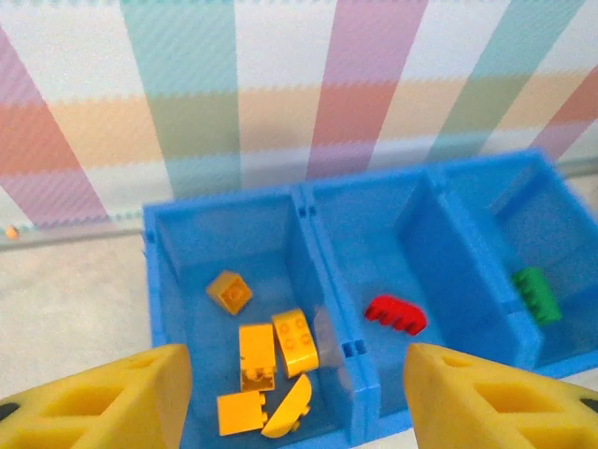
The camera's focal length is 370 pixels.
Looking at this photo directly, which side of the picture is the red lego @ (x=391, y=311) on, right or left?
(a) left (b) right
(b) right
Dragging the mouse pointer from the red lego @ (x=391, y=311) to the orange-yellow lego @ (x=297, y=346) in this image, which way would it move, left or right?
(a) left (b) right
(a) left
